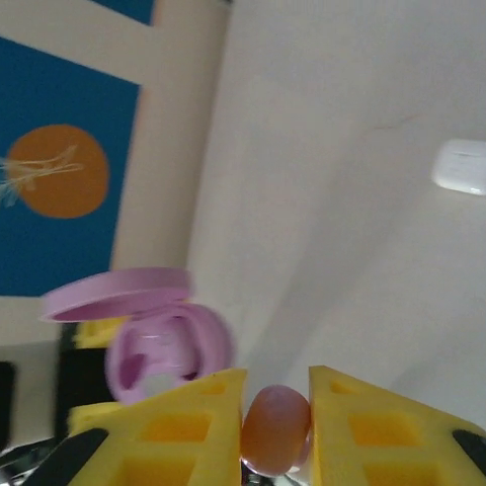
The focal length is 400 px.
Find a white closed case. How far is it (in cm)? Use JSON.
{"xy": [473, 165], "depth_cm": 32.9}
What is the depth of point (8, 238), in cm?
65.9
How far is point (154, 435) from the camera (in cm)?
6.9
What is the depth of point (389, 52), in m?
0.44
